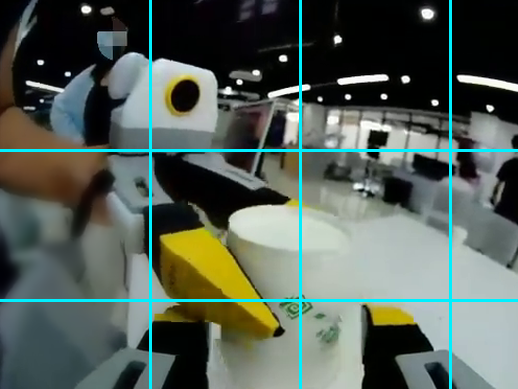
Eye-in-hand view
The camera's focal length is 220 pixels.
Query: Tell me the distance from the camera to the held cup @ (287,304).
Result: 2.8 in
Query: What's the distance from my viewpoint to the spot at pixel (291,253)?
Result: 2.8 in
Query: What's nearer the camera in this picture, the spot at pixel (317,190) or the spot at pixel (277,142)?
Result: the spot at pixel (317,190)
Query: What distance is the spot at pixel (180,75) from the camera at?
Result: 4.9 in
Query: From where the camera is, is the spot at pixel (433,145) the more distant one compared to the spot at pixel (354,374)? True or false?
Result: true
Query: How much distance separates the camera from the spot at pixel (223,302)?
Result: 2.6 in
